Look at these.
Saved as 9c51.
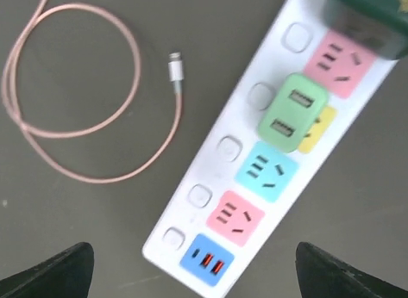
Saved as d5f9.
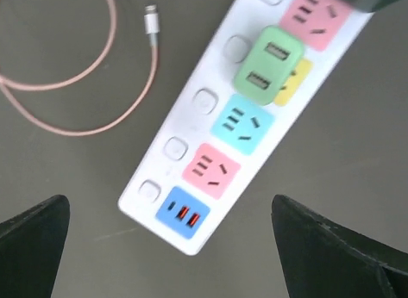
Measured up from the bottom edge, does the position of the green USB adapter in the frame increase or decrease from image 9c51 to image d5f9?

increase

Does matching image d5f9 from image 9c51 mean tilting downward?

yes

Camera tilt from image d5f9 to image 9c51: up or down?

up

